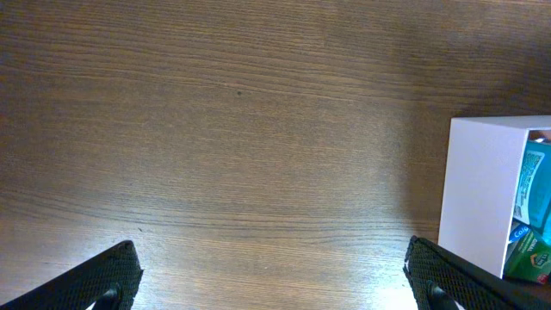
With the gripper as reference, the blue bottle located at (532, 207) sits to the right.
The sideways correction needed to align the end effector with the green soap bar is 271 mm to the right.
In the gripper's forward direction, the gap from the tips to the blue bottle located at (532, 207) measures 102 mm.
